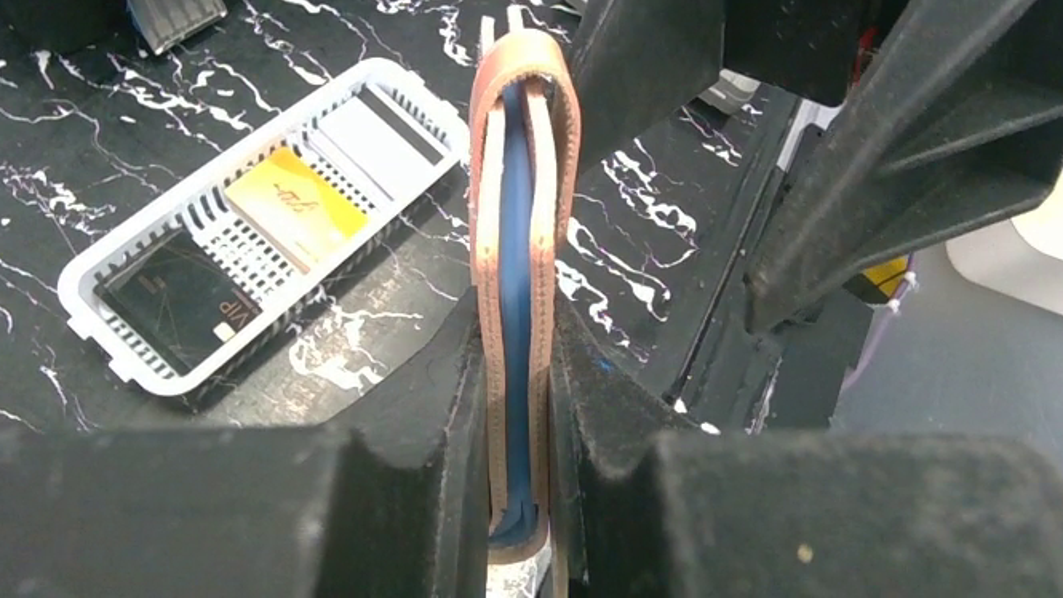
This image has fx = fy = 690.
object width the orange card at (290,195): 0.057 meters
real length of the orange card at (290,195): 0.083 meters
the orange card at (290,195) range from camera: 0.475 meters
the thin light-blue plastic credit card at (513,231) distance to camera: 0.107 meters
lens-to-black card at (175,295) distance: 0.429 meters
